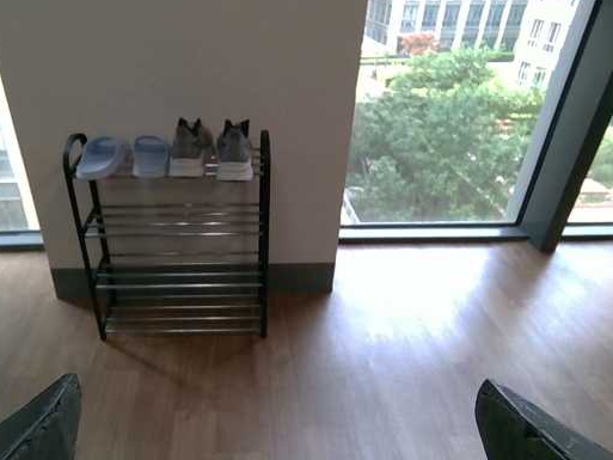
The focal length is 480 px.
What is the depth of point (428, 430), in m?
1.067
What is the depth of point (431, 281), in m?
1.621
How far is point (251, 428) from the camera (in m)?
1.068
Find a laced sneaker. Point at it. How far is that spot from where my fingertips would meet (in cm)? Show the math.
Where the fingertips would meet: pixel (278, 391), depth ≈ 10.0 cm
Laced sneaker: pixel (190, 149), depth ≈ 119.5 cm
Forward = object depth - fingertip depth = 119.5 - 10.0 = 109.5 cm
Right of the fingertips ≈ -13.4 cm
Down from the fingertips ≈ -36.0 cm
Total distance = sqrt(forward^2 + right^2 + down^2) = sqrt(109.5^2 + (-13.4)^2 + (-36.0)^2) = 116.0 cm
